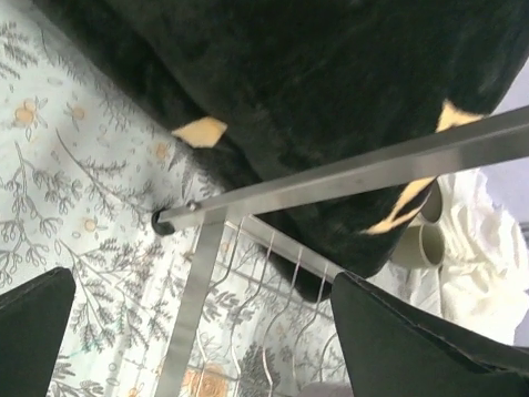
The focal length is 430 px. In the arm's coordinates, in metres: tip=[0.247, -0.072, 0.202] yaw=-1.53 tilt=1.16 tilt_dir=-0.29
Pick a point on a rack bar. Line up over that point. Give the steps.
Rack bar: at (527, 132)
Going straight down, the gripper lands at: (33, 293)
Offset right in the picture ≈ 0.081 m
Offset up in the picture ≈ 0.050 m
Picture right, in the arm's axes = (cos(yaw), sin(yaw)) = (cos(-1.53), sin(-1.53)) = (0.041, -0.999)
Picture up, in the arm's axes = (-sin(yaw), cos(yaw)) = (0.999, 0.041)
Move = offset right × picture right + offset up × picture up = 0.081 × (0.041, -0.999) + 0.050 × (0.999, 0.041) = (0.053, -0.079) m
Target = tip + move = (0.247, -0.072) + (0.053, -0.079) = (0.300, -0.151) m
Length of the move = √(0.053² + (-0.079)²) = 0.095 m
Lined up before the move (within 0.02 m)? 0.095 ≥ 0.02, so no
